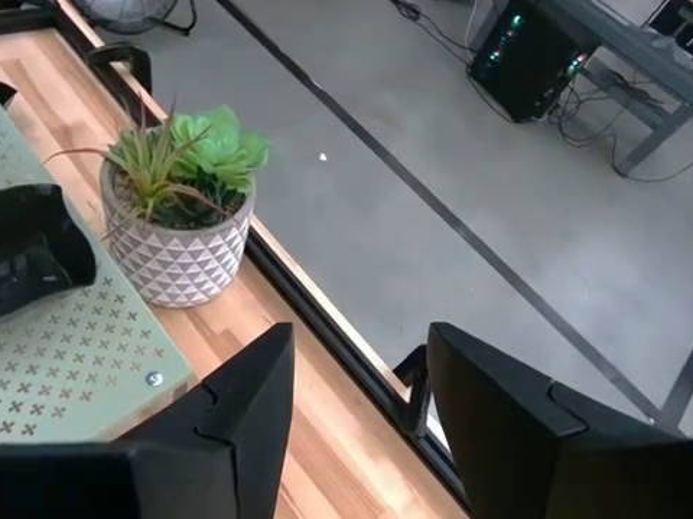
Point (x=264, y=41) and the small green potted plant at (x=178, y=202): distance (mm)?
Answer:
Approx. 2257 millimeters
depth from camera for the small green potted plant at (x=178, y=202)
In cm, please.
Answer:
Approx. 36.2 centimeters
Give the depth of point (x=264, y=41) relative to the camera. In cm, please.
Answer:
Approx. 233.6 centimeters
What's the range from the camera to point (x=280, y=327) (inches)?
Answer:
Approx. 4.0 inches
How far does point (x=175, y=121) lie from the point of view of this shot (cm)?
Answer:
Approx. 38.7 centimeters
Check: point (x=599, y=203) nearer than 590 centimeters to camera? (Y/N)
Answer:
Y
